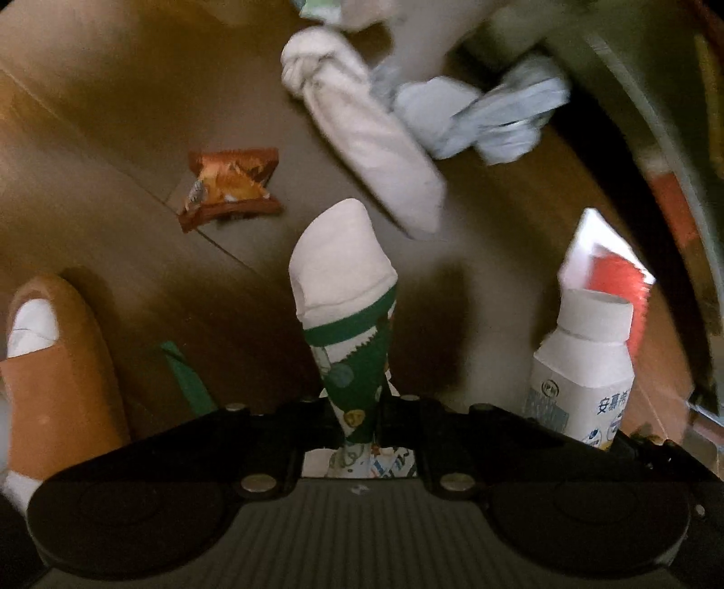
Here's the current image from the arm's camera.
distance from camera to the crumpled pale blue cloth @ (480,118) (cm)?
17.7 cm.
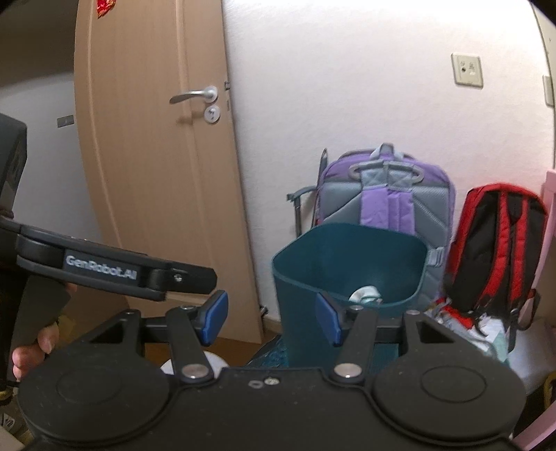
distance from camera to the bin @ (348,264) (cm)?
51.1 cm.
